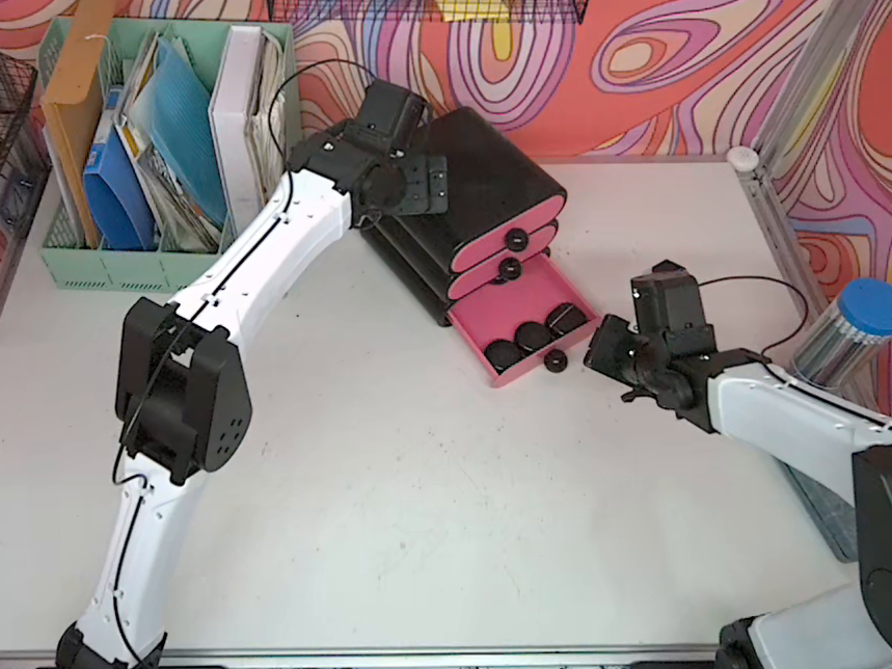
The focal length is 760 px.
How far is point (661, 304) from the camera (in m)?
0.740
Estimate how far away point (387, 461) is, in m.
0.914
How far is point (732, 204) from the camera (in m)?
1.193
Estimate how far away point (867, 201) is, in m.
1.020
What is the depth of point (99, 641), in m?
0.637
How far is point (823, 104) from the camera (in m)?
1.119
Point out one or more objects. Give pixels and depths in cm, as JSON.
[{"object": "pink top drawer", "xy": [516, 237], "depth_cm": 92.9}, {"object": "brown cardboard folder", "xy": [74, 112], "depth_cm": 82.3}, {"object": "blue folder", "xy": [120, 205], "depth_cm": 94.9}]
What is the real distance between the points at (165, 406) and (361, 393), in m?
0.416
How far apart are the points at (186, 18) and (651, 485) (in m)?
0.857
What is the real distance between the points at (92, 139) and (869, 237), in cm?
101.7
